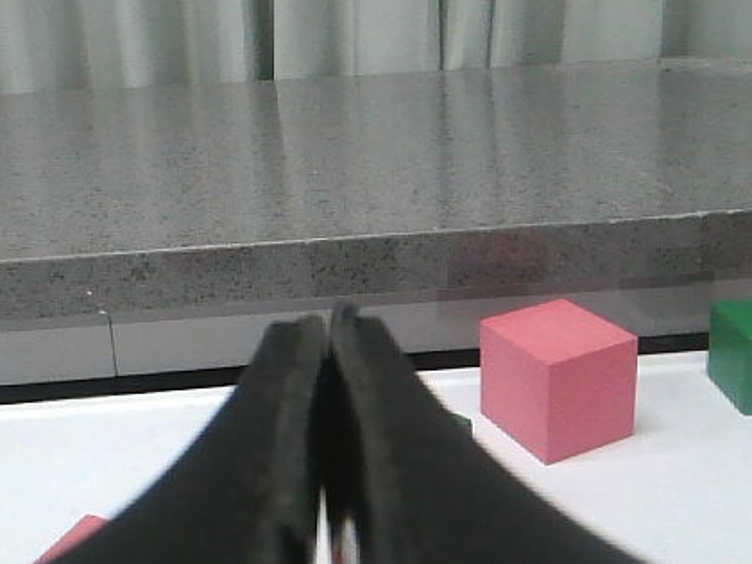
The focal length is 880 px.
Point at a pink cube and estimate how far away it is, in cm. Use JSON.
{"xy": [559, 366], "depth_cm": 45.7}
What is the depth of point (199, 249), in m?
0.537
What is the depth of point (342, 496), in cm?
9.9
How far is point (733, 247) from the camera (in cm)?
55.6
